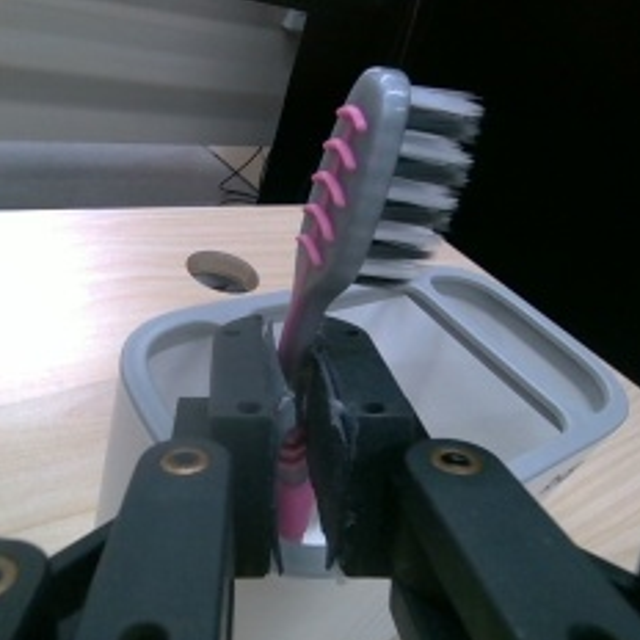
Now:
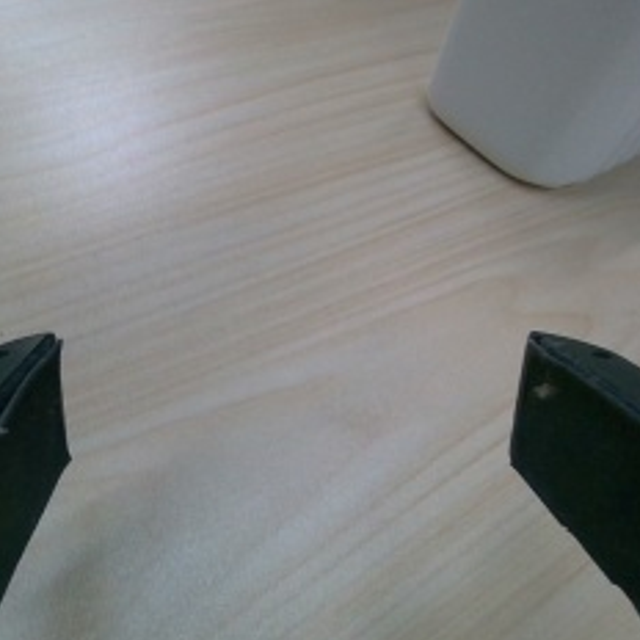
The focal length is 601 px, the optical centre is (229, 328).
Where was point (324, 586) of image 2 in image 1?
out of view
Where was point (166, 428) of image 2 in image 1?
out of view
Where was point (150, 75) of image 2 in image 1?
out of view
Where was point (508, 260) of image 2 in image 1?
out of view
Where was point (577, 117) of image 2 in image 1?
out of view
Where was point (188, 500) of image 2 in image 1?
out of view
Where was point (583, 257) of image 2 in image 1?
out of view
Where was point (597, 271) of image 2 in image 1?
out of view
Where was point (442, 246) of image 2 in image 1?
out of view
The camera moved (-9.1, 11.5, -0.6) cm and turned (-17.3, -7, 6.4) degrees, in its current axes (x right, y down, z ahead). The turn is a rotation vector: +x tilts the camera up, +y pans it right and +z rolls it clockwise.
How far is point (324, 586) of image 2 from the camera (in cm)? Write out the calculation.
Same point in image 1: out of view, so can't triangulate
Depth ≈ 12.7 cm
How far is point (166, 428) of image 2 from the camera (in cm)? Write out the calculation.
Same point in image 1: out of view, so can't triangulate
Depth ≈ 14.4 cm
